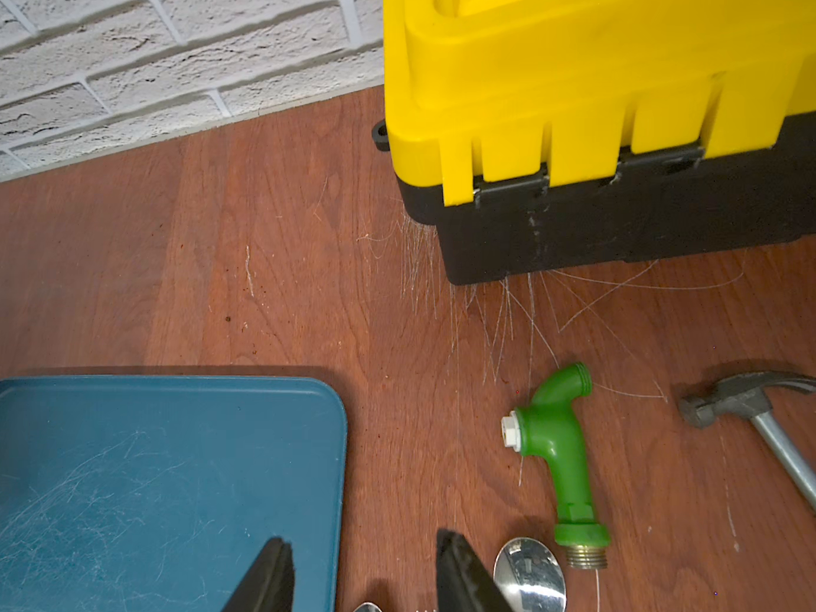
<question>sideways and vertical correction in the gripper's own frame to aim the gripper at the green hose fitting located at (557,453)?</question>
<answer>right 0.103 metres, down 0.065 metres</answer>
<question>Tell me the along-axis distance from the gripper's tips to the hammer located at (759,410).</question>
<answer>0.110 metres</answer>
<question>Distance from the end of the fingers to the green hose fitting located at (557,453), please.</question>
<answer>0.163 metres</answer>
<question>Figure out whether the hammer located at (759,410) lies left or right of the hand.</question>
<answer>right</answer>
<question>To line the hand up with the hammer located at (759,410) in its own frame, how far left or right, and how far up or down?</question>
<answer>right 0.206 metres, down 0.039 metres</answer>
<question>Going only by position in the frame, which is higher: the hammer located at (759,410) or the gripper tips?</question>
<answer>the hammer located at (759,410)</answer>
